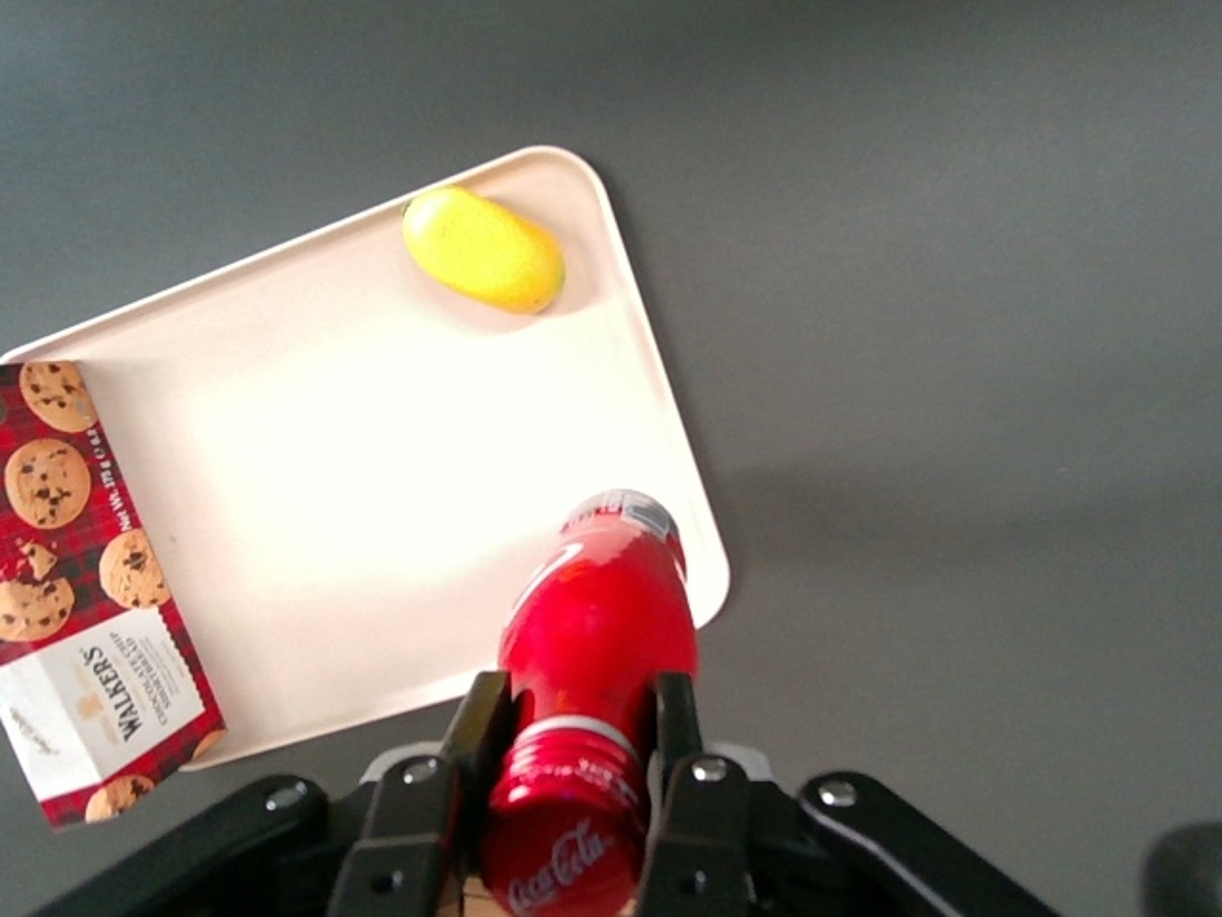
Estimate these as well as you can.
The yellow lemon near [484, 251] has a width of 45 mm.
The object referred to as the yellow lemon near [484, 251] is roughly 81 mm long.
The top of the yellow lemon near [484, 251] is 46 mm above the table.
